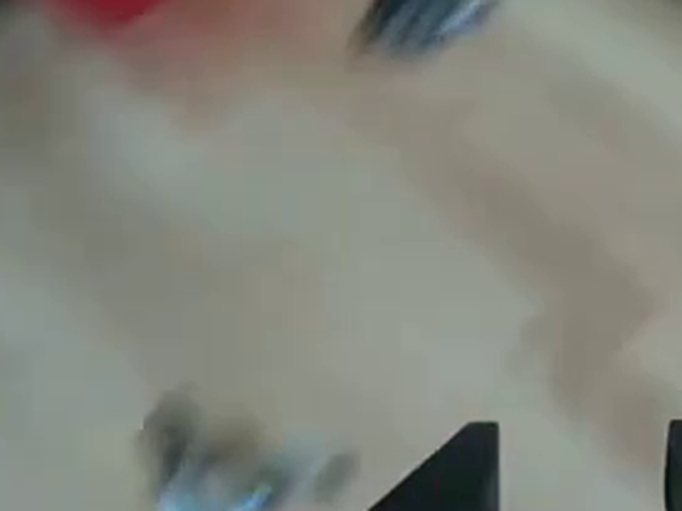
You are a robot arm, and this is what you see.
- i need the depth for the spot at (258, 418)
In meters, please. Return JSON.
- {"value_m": 0.45}
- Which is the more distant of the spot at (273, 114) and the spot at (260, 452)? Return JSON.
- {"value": "spot at (273, 114)"}
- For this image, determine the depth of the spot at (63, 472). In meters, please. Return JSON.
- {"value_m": 0.46}
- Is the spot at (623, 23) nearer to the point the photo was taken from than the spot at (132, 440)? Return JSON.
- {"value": false}
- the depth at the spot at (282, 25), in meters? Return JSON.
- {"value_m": 0.61}
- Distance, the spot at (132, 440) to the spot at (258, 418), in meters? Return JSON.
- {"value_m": 0.07}
